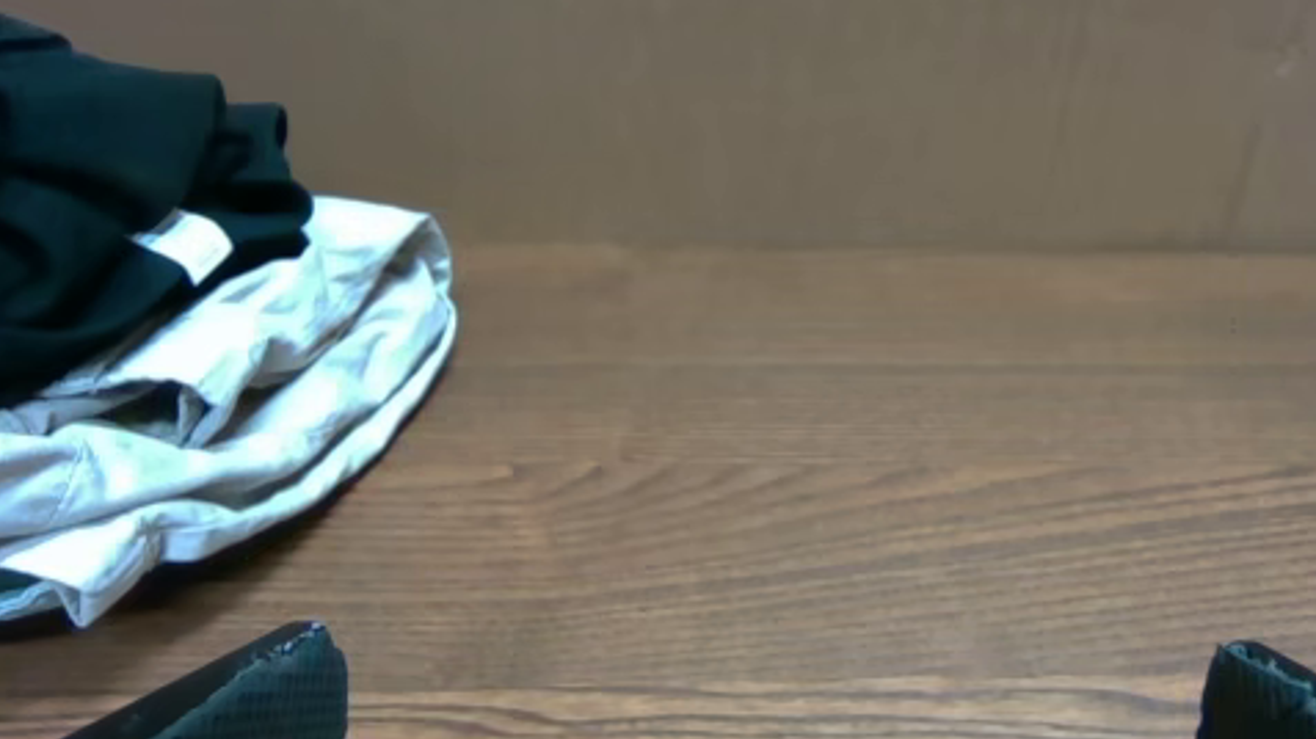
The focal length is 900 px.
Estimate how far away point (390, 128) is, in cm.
55.9
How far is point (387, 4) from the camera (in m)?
0.518
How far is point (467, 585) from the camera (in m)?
0.334
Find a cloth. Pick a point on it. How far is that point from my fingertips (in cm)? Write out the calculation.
Where the fingertips would meet: at (772, 675), depth ≈ 9.5 cm
Cloth: at (200, 434), depth ≈ 31.1 cm
Ahead = object depth - fingertip depth = 31.1 - 9.5 = 21.6 cm
Right of the fingertips ≈ -20.2 cm
Down from the fingertips ≈ -0.7 cm
Distance = √(ahead² + right² + down²) = √(21.6² + (-20.2)² + (-0.7)²) = 29.6 cm
